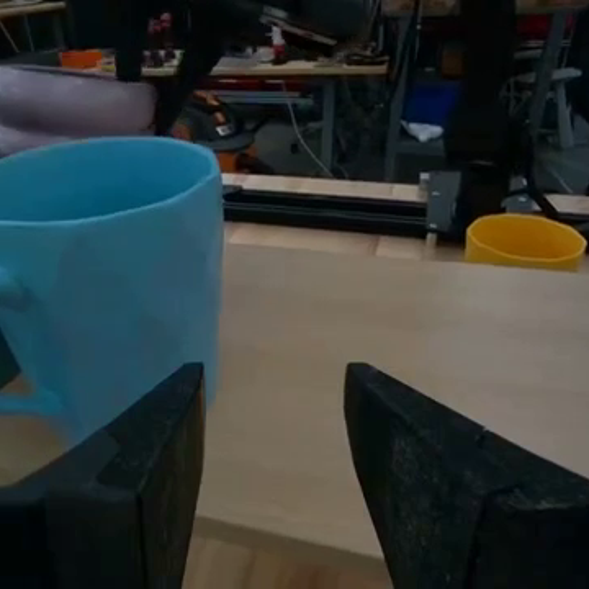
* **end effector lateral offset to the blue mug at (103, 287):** Left by 5cm.
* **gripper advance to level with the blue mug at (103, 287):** 5cm.
